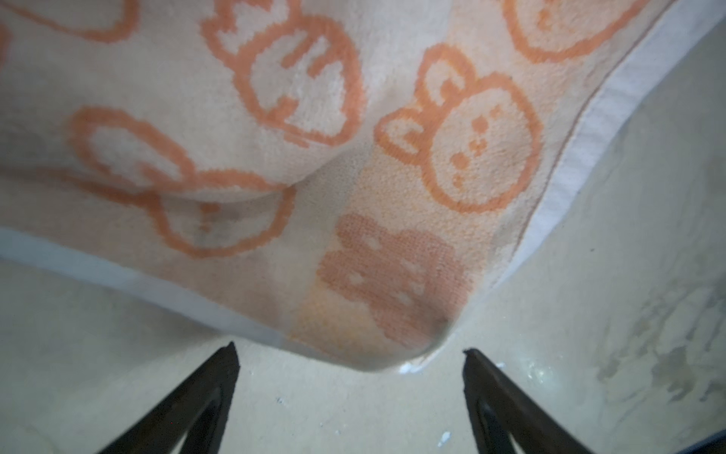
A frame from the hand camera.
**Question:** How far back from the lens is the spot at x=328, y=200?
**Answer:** 3.9 in

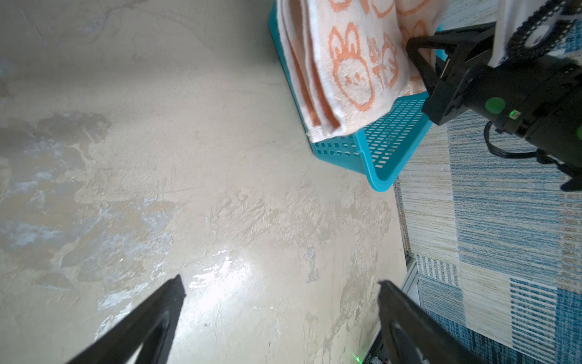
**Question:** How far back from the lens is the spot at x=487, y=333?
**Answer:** 20.7 in

